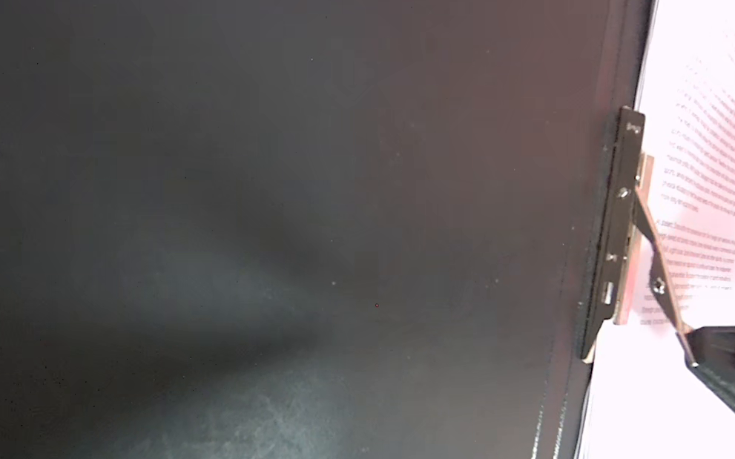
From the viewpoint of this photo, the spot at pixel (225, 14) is 0.097 meters away.
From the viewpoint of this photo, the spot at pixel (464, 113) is 0.145 meters away.
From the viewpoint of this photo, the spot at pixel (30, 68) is 0.077 meters away.
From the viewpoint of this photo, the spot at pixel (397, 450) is 0.138 meters away.
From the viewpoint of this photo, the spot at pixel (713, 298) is 0.329 meters away.
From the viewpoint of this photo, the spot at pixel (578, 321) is 0.203 meters away.
